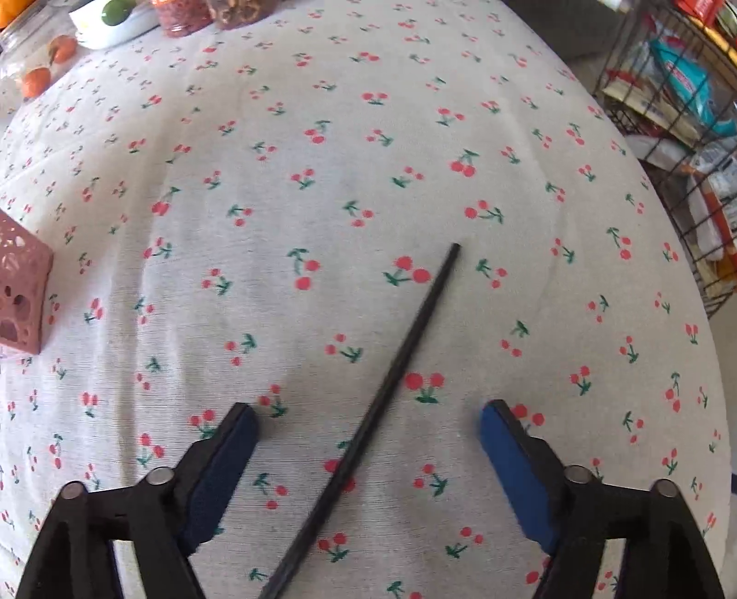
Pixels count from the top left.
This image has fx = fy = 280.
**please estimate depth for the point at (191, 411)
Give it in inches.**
4.6 inches

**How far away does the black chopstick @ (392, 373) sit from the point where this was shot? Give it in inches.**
4.7 inches

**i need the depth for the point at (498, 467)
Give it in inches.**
3.7 inches

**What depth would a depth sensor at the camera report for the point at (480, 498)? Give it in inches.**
4.2 inches

